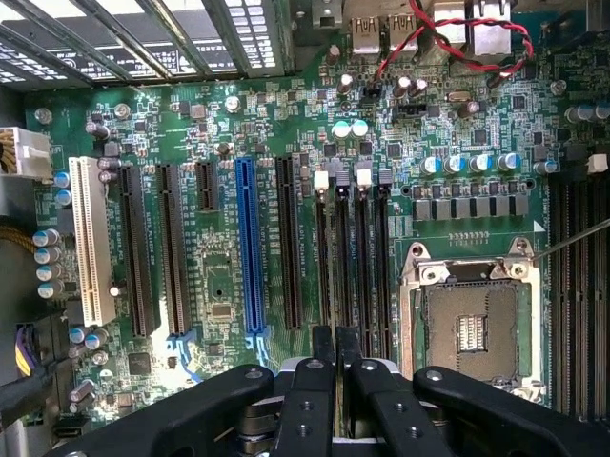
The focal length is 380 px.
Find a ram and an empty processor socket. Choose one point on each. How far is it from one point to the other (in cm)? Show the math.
Ram: at (333, 286), depth ≈ 20.2 cm
Empty processor socket: at (472, 328), depth ≈ 20.4 cm
Difference across the image ≈ 8.0 cm
Depth difference = 20.4 - 20.2 = 0.2 cm
Straight-line distance = √(difference across the image² + depth difference²) = √(8.0² + 0.2²) = 8.0 cm
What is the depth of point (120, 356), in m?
0.21
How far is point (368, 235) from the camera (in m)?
0.20
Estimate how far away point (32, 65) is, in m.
0.17
